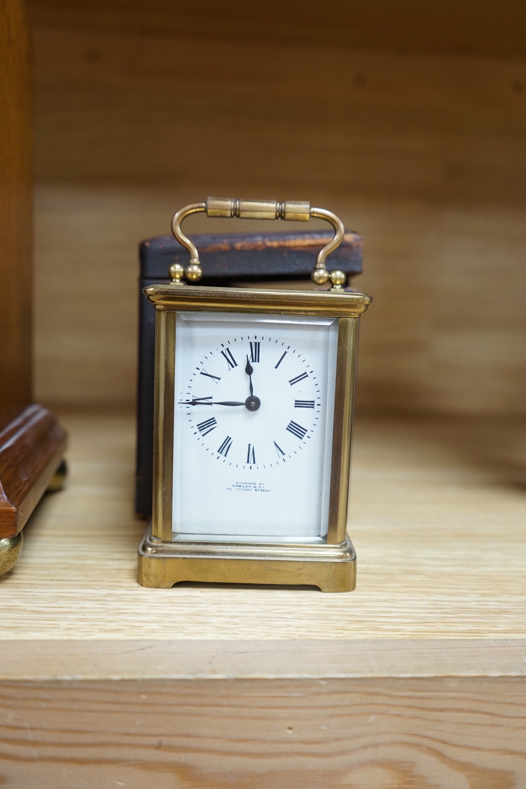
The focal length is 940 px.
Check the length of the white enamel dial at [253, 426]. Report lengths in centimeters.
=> 8.7 centimetres end to end.
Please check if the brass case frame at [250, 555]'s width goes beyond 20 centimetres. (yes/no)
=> No
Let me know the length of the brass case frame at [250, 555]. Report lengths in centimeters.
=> 11.2 centimetres or so.
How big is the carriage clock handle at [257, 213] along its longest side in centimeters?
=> It's 6.5 centimetres long.
